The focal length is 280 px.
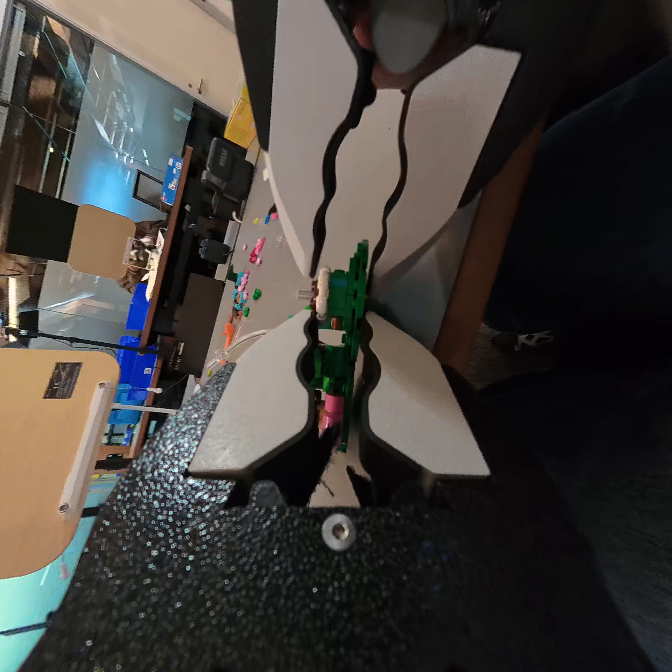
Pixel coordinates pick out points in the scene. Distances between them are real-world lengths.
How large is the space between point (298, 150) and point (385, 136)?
152mm

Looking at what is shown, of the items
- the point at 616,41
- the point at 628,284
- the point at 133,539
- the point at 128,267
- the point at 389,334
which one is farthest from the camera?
the point at 128,267

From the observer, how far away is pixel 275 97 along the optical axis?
91 millimetres

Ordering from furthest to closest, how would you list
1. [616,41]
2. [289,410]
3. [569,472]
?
[616,41] → [569,472] → [289,410]

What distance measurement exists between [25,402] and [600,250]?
2.618 feet

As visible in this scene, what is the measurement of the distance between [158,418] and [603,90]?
2391mm

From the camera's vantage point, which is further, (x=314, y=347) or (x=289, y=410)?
(x=314, y=347)

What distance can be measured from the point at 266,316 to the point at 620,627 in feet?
1.144

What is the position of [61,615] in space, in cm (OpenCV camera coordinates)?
(-4.2, 4.3, 4.3)

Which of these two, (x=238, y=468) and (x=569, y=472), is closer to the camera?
(x=238, y=468)

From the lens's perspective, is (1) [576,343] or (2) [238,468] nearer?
(2) [238,468]

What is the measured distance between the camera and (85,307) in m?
3.214

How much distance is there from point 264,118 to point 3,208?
4.459 meters

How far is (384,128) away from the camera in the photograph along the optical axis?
0.218 m

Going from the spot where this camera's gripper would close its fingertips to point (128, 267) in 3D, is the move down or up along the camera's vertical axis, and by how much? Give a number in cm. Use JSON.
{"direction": "up", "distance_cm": 38.6}

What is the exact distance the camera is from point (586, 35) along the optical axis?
72mm

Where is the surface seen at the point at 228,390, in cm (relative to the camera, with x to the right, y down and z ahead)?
(-3.2, 1.6, 8.3)

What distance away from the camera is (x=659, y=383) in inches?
7.58

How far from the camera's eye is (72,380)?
512mm

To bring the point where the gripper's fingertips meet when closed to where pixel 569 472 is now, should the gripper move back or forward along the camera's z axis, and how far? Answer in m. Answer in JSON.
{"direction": "forward", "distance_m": 0.050}

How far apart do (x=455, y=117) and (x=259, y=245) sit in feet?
1.283

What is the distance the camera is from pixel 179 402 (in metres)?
2.156

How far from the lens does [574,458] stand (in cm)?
19.6

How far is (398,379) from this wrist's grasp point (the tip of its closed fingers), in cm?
6.3

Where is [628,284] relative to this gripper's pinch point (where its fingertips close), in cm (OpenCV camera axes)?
(22.6, -3.1, 7.5)

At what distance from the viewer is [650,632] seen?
0.149 m

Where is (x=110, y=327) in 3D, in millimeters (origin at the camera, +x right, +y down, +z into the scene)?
(-2697, -102, 3365)
